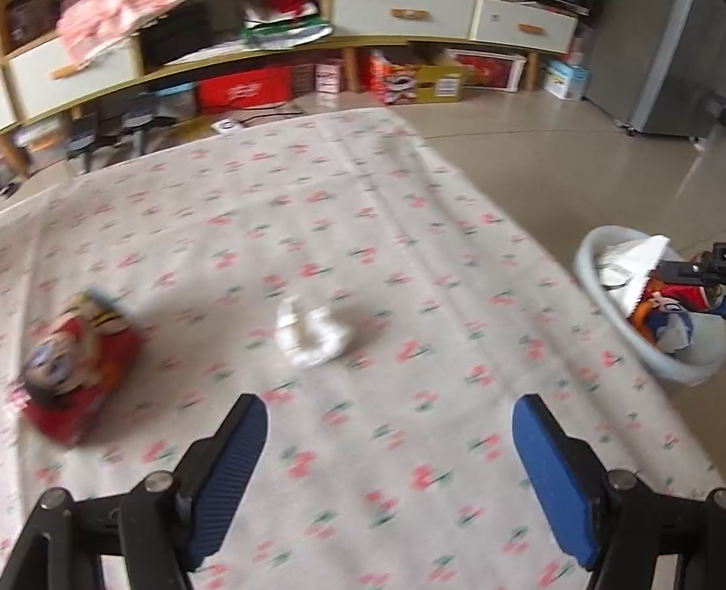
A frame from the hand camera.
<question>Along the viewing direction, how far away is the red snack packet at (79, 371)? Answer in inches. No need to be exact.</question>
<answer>7 inches</answer>
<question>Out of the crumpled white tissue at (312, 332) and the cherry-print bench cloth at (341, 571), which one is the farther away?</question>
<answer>The crumpled white tissue</answer>
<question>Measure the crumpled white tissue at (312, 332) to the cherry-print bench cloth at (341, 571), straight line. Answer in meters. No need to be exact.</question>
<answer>0.13 meters</answer>
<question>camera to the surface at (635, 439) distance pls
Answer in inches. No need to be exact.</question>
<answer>8 inches</answer>
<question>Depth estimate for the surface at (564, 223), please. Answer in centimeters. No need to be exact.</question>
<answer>83 centimeters</answer>
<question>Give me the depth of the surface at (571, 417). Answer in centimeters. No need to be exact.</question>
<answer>20 centimeters</answer>
